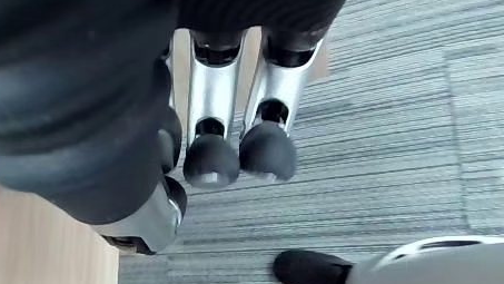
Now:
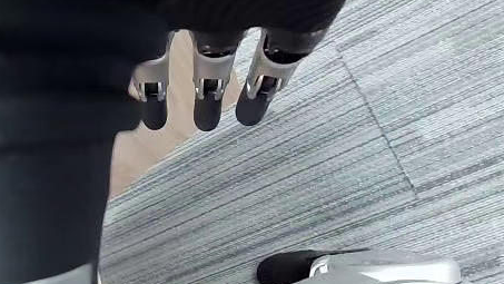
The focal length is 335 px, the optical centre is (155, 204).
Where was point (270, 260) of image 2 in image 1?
[292, 254]
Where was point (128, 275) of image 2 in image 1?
hidden
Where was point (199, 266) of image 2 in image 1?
[218, 239]
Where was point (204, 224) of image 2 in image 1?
[236, 199]
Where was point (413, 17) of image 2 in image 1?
out of view
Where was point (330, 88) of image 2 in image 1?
[422, 96]
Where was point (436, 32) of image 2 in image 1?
out of view
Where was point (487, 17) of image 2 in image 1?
out of view
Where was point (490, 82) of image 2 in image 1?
out of view
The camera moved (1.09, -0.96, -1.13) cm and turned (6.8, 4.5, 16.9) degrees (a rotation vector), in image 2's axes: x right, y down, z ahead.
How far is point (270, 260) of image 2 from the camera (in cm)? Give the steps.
In image 1: (292, 254)
Lens distortion: small
Without the rotation = (292, 254) rotated by (-6.8, -4.5, -16.9) degrees = (279, 255)
Parallax in x = 279 - 270 = 9 px, too small to triangulate
Estimated depth: about 58.9 cm
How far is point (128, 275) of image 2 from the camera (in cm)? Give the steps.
In image 1: hidden, so can't triangulate
Estimated depth: about 71.0 cm
